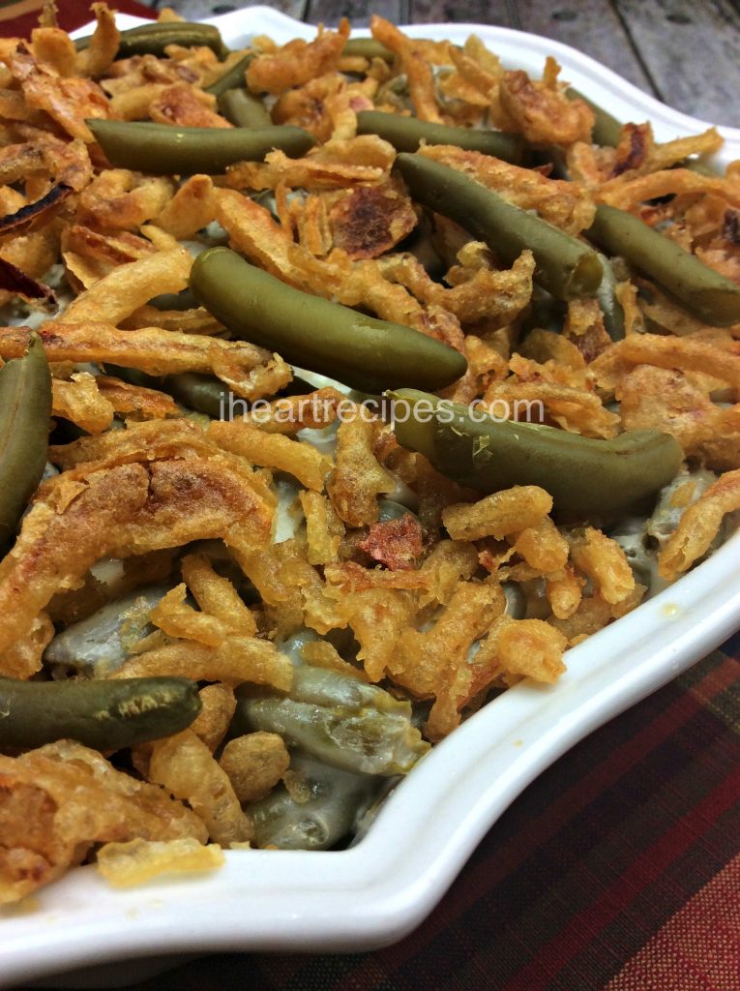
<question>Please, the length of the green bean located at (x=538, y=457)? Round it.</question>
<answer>about 4 centimeters</answer>
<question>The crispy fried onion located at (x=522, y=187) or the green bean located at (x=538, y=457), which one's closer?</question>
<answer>the green bean</answer>
